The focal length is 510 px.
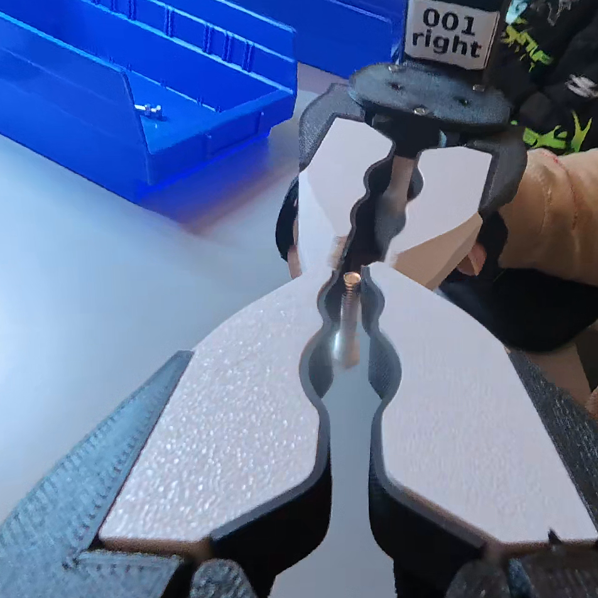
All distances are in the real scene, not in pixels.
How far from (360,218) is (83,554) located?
0.133 meters

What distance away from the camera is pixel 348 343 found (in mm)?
156

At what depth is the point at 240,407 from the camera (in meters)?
0.085

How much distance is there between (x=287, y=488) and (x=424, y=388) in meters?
0.030

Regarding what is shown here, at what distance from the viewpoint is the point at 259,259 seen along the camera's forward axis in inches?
14.82

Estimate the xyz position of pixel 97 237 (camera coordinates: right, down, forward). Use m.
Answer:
(-0.133, -0.041, 0.361)

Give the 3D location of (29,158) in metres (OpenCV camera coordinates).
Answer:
(-0.202, -0.107, 0.415)

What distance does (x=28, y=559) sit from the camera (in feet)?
0.214

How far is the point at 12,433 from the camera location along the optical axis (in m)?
0.247

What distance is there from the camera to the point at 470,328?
3.92 inches

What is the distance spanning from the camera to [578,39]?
842 millimetres

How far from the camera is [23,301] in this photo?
307 mm

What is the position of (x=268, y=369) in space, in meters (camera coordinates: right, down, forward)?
(-0.005, 0.013, 0.093)

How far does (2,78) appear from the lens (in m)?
0.384
